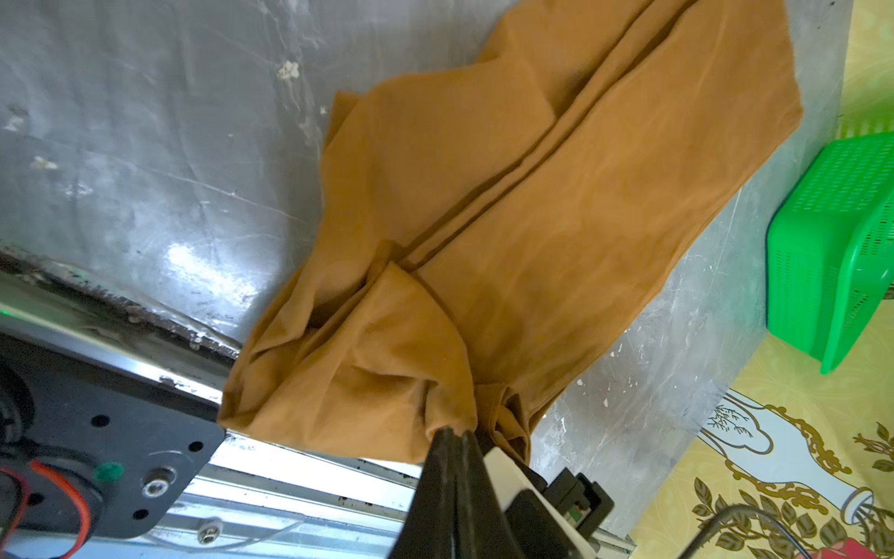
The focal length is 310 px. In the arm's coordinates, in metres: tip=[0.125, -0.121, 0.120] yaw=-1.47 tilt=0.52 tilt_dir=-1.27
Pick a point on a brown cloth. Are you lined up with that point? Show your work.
Brown cloth: pixel (529, 179)
Spot straight below the gripper: (367, 316)
Gap right in the image ≈ 0.107 m
Gap up in the image ≈ 0.062 m
Image right, in the arm's axes = (cos(yaw), sin(yaw)) = (cos(-1.47), sin(-1.47)) = (0.101, -0.995)
Image up, in the arm's axes = (-sin(yaw), cos(yaw)) = (0.995, 0.101)
Move = gap right × image right + gap up × image up = 0.107 × (0.101, -0.995) + 0.062 × (0.995, 0.101) = (0.072, -0.100) m
Target = tip + move = (0.125, -0.121) + (0.072, -0.100) = (0.197, -0.221) m
Distance to move = √(0.072² + (-0.100)²) = 0.123 m
Lined up (within 0.02 m)? 0.123 ≥ 0.02, so no
